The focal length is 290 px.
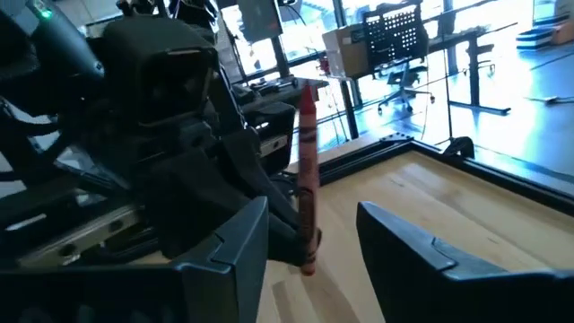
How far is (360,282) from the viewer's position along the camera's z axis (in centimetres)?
39.0

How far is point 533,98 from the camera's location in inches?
111.01

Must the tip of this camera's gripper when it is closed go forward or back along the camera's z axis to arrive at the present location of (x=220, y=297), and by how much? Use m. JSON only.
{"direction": "back", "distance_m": 0.057}

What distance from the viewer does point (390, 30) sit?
2186 mm

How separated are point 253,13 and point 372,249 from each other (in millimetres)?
1179

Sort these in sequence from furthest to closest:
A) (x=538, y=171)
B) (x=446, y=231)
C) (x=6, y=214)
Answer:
1. (x=538, y=171)
2. (x=446, y=231)
3. (x=6, y=214)

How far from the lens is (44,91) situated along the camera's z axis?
0.532ft

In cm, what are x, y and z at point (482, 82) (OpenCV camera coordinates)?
(220.1, -91.4, 335.1)

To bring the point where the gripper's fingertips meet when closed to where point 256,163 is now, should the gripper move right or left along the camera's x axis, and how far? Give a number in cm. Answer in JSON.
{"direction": "left", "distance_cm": 3.1}

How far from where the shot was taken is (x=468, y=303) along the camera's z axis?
5.1cm

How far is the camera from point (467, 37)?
8.159 feet

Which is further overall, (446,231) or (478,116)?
(478,116)

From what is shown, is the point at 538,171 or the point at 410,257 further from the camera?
the point at 538,171

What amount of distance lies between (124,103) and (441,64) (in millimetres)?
3714

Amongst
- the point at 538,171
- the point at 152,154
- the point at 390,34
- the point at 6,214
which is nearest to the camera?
the point at 6,214

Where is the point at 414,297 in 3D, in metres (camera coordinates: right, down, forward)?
(0.029, 0.032, 0.068)

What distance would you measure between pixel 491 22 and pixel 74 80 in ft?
11.039

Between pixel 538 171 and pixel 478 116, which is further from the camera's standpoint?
pixel 478 116

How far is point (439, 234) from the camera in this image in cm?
42.7

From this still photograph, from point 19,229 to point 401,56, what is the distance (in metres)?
2.511

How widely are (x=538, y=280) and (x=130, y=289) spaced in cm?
5.3

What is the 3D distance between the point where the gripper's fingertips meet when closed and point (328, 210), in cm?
46.5

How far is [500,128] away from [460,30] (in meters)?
0.933

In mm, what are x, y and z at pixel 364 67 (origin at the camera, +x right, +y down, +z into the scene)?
(564, -738, 2280)

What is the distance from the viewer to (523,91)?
9.856ft

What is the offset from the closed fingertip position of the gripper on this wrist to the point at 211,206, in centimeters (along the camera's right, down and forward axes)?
(-4.9, 0.3, 2.8)

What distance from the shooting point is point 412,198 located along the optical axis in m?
0.525
